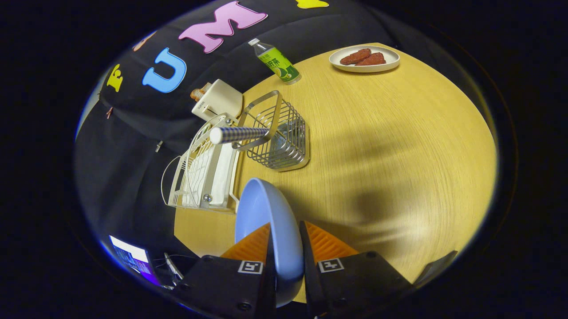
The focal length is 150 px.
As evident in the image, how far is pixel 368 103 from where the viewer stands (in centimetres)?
19.4

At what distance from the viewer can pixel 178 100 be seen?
585 mm

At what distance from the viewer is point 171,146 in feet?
2.876

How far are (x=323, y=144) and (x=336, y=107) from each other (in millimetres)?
91

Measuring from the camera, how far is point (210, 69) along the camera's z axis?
18.25 inches

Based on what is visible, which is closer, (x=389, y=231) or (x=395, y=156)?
(x=389, y=231)

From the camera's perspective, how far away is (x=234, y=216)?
0.843ft

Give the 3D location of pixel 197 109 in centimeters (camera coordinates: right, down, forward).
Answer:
(-29.5, -21.0, 37.5)

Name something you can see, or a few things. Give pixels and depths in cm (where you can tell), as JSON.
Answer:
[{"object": "pale blue plate", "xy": [266, 212]}, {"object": "metal wire basket", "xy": [279, 137]}, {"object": "cream toaster", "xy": [217, 101], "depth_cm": 38.0}, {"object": "lit screen", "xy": [133, 259]}, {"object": "green-labelled bottle", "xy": [277, 61], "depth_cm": 28.8}, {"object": "wooden table", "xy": [390, 150], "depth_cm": 14.7}]

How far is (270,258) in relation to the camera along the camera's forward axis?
7.4cm

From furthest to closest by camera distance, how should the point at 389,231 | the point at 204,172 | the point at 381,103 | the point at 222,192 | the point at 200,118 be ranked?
the point at 200,118
the point at 204,172
the point at 222,192
the point at 381,103
the point at 389,231

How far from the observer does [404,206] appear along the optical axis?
112mm

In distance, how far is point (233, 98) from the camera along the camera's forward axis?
1.499ft

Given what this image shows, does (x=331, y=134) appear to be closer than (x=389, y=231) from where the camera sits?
No

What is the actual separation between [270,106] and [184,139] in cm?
93.5

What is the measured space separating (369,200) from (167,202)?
113.4 cm

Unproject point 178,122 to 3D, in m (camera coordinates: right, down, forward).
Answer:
(-0.754, -0.338, 0.751)

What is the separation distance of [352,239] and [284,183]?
0.135 metres
